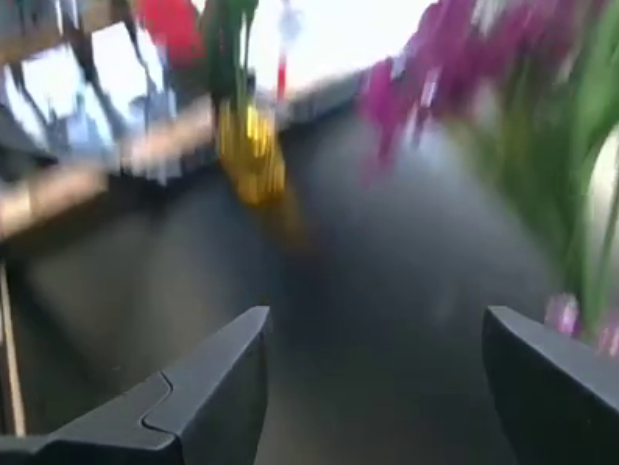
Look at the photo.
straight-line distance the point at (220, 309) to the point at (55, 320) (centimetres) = 19.8
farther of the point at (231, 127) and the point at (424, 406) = point at (231, 127)
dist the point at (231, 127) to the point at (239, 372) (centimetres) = 55.3
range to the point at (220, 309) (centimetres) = 53.0
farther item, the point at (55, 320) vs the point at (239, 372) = point at (55, 320)
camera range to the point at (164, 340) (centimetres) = 51.4
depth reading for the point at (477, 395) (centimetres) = 38.5
